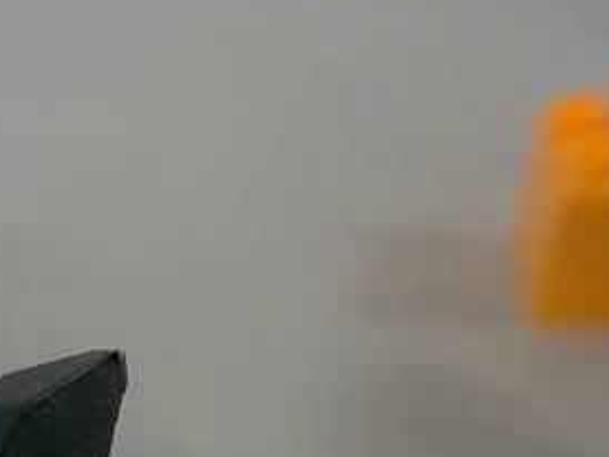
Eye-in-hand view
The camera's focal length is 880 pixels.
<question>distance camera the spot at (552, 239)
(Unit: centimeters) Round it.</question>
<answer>17cm</answer>
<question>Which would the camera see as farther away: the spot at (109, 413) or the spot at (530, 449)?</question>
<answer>The spot at (530, 449)</answer>
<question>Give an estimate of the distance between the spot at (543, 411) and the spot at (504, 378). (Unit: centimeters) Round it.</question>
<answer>1cm</answer>
